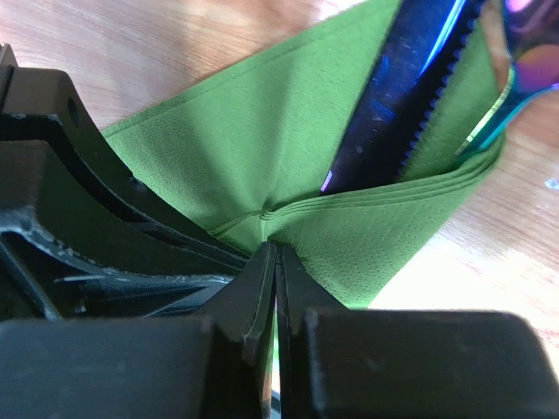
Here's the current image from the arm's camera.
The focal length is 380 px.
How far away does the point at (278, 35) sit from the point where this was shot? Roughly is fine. The depth is 10 cm.
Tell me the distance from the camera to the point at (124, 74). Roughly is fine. It's about 14 cm away.
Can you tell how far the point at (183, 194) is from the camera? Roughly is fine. Somewhere near 17 cm.
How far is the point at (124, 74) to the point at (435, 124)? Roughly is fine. Approximately 11 cm.
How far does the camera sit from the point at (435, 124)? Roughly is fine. I'd estimate 10 cm.
